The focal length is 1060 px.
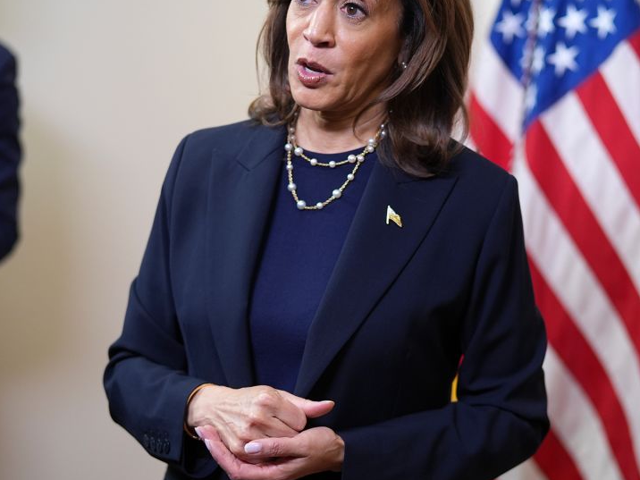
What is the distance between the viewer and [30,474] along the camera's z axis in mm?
3392

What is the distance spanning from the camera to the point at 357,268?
1478 millimetres

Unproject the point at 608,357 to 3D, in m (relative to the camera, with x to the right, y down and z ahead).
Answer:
(0.64, 0.26, 2.36)

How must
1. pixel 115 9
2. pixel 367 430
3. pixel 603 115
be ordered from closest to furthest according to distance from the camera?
pixel 367 430
pixel 603 115
pixel 115 9

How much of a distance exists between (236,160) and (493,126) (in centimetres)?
114

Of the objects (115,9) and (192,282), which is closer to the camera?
(192,282)

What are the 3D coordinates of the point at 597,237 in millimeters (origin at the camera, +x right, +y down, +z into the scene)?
(617, -6, 2360)

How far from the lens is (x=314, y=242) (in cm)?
154

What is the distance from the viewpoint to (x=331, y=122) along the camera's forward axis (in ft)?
5.30

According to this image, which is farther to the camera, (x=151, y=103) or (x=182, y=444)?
(x=151, y=103)

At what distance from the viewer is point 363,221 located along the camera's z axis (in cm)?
151

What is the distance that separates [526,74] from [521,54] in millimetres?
53

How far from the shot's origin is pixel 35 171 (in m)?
3.32

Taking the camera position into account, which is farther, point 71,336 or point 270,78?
point 71,336

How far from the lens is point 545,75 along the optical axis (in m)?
2.44

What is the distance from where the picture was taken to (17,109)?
275cm

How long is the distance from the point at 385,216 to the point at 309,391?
27 centimetres

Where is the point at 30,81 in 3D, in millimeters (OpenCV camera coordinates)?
(-892, -488, 3242)

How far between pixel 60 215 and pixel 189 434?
2.00m

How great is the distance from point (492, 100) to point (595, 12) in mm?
340

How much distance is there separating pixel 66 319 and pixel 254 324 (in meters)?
2.02

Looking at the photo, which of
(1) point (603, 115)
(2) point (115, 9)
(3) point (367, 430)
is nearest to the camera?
(3) point (367, 430)

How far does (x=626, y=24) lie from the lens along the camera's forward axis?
92.3 inches
